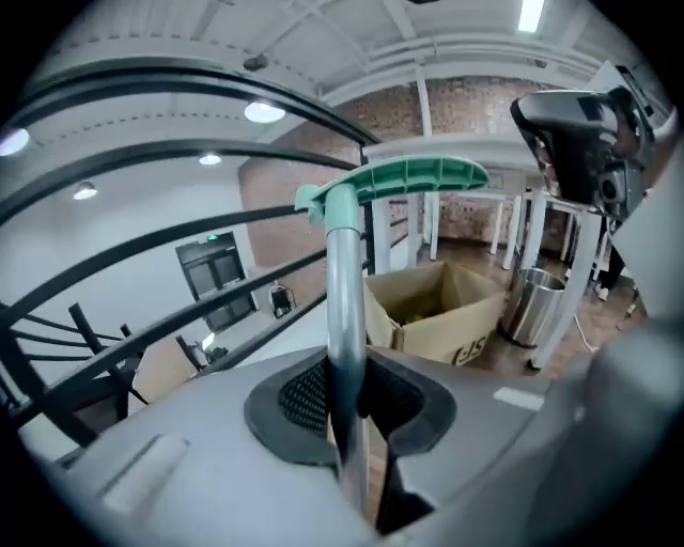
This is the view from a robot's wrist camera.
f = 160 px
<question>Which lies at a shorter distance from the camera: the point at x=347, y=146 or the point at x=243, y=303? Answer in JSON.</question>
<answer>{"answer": "point at x=347, y=146"}</answer>
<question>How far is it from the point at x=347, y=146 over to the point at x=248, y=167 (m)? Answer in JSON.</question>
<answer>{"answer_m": 3.6}</answer>
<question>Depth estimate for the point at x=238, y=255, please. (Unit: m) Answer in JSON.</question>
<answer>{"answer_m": 5.3}</answer>
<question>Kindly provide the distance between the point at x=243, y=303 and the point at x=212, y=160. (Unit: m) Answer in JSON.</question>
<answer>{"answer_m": 5.0}</answer>
